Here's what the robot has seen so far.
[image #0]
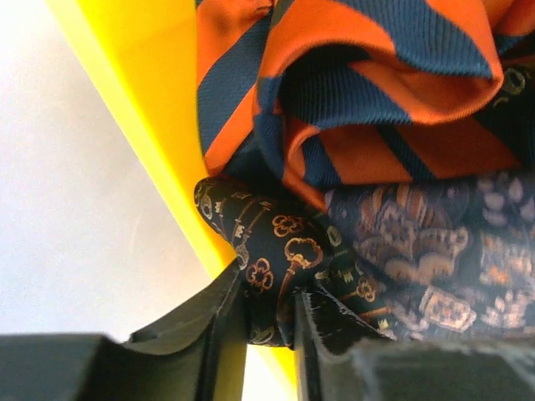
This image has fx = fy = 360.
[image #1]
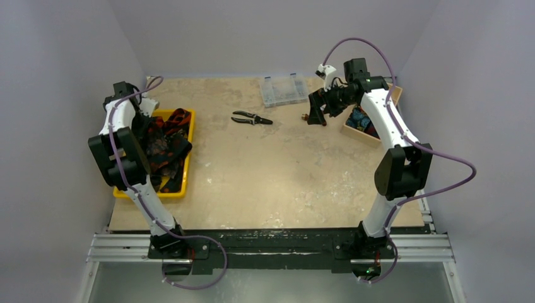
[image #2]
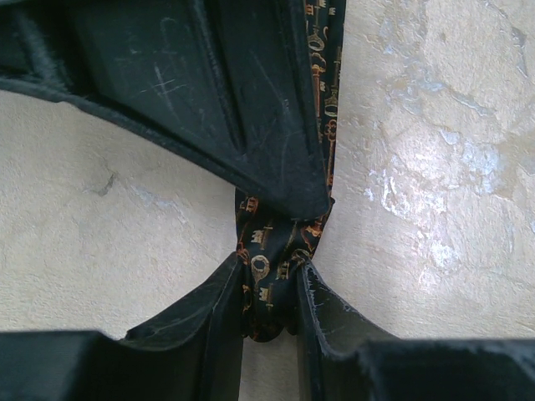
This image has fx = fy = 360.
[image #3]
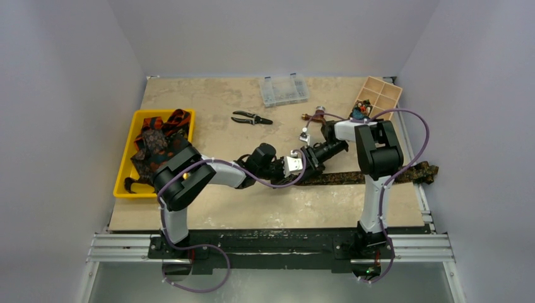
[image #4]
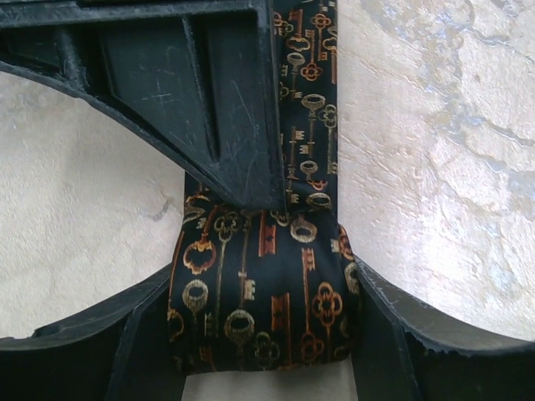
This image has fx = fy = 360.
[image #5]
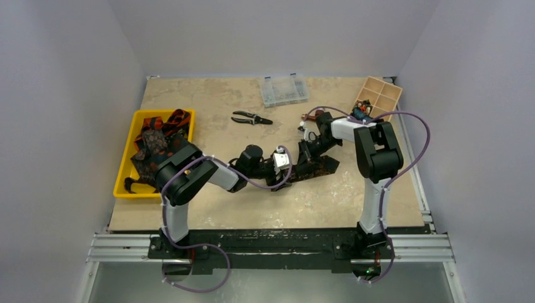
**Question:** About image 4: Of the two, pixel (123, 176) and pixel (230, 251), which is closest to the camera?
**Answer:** Pixel (230, 251)

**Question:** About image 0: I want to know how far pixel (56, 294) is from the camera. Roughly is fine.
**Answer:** Approximately 161 mm

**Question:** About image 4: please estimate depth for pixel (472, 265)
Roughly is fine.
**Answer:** Approximately 149 mm

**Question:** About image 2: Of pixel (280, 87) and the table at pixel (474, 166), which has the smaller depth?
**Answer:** Pixel (280, 87)

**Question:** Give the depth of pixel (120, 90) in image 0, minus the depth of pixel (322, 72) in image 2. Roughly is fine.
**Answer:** -30 mm

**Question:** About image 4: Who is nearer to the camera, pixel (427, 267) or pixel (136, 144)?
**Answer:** Pixel (427, 267)

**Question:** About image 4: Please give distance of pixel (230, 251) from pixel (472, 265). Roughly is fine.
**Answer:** Approximately 105 mm

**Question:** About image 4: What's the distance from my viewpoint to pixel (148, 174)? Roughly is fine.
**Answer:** Approximately 174 mm

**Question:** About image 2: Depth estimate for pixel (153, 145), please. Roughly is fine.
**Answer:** Approximately 169 mm

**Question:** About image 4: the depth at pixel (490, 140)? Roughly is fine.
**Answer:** Approximately 170 mm

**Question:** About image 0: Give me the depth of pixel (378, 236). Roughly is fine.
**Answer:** Approximately 104 mm

